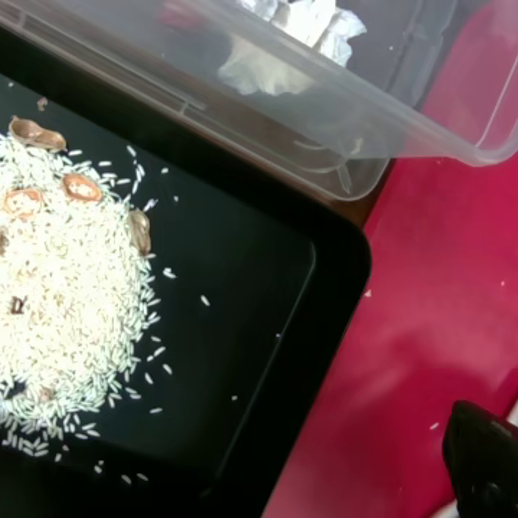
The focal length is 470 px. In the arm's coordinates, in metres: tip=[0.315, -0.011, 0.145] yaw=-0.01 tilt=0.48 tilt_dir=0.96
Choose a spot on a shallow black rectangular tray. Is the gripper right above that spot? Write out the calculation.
Shallow black rectangular tray: at (261, 252)
Where the gripper would land: (135, 306)
Error right in the image ≈ 0.069 m
Error up in the image ≈ 0.028 m
Image right, in the arm's axes = (cos(yaw), sin(yaw)) = (cos(-0.01), sin(-0.01)) = (1.000, -0.010)
Image up, in the arm's axes = (-sin(yaw), cos(yaw)) = (0.010, 1.000)
Move = error right · image right + error up · image up = 0.069 · (1.000, -0.010) + 0.028 · (0.010, 1.000) = (0.069, 0.027) m
Target = tip + move = (0.315, -0.011) + (0.069, 0.027) = (0.384, 0.016) m
Length of the move = √(0.069² + 0.027²) = 0.074 m
Lined up (within 0.02 m)? 0.074 ≥ 0.02, so no
